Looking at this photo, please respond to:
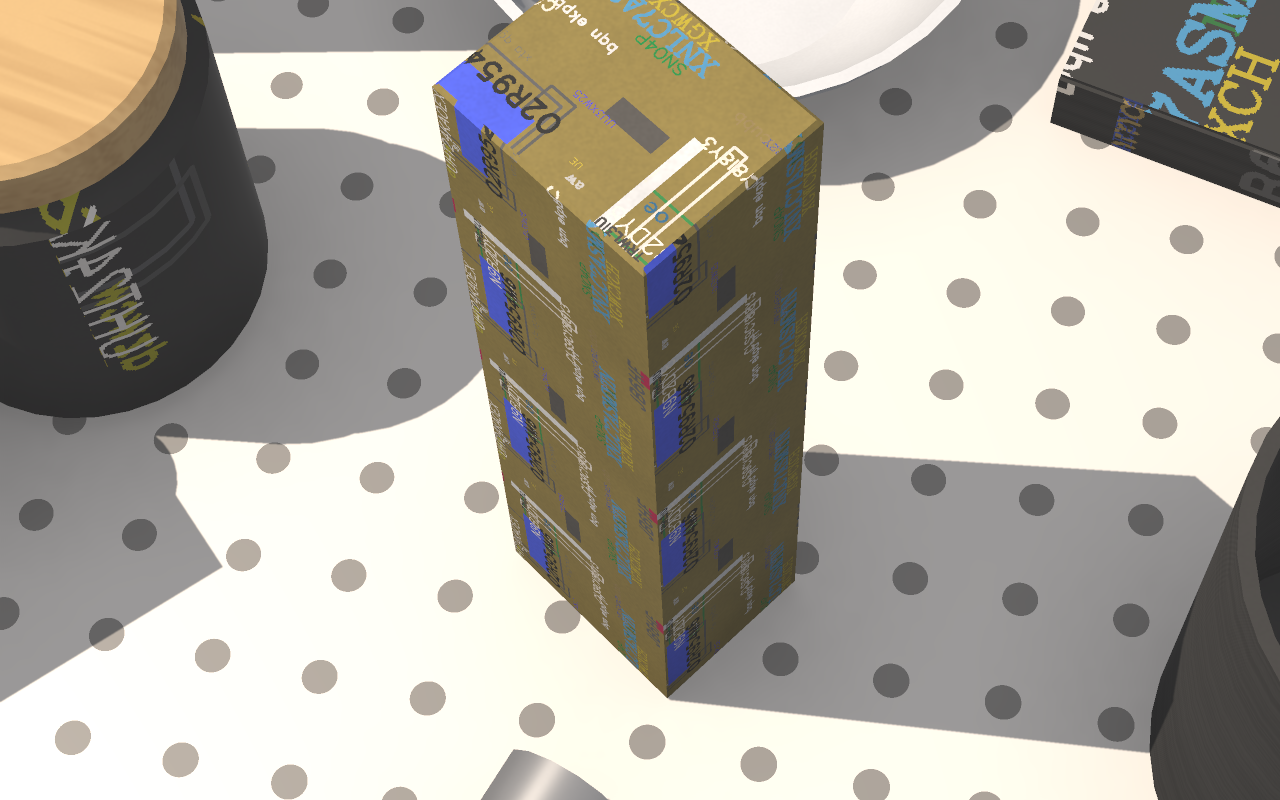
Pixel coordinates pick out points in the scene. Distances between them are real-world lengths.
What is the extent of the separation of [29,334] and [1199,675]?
24.1cm

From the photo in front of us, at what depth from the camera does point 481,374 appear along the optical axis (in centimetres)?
57.5

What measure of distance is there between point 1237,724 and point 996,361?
13.3 cm

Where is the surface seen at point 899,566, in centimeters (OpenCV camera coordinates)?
(5.5, 3.5, 55.2)

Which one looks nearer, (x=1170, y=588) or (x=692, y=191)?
(x=692, y=191)

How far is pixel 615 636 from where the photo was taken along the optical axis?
53.8cm

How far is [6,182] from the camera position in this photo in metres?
0.485

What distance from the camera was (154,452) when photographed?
56.9 centimetres

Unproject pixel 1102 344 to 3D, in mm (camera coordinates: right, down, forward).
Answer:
(101, -12, 574)

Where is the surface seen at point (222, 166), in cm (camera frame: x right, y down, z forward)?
(-8.5, -4.8, 53.3)

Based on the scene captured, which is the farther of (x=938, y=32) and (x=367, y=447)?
(x=938, y=32)

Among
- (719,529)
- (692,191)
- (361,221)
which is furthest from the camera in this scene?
(361,221)

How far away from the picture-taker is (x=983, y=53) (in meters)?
0.608

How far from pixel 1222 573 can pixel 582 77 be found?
0.489 ft

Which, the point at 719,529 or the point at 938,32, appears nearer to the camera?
the point at 719,529

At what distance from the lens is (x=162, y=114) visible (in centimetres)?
50.2

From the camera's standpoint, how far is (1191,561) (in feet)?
1.806

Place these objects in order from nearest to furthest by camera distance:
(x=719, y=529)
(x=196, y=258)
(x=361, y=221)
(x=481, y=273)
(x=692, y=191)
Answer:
(x=692, y=191), (x=481, y=273), (x=719, y=529), (x=196, y=258), (x=361, y=221)

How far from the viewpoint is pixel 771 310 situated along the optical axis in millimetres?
428

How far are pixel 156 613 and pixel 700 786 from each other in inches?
4.75

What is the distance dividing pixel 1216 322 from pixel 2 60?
0.264 metres

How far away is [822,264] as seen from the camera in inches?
23.02
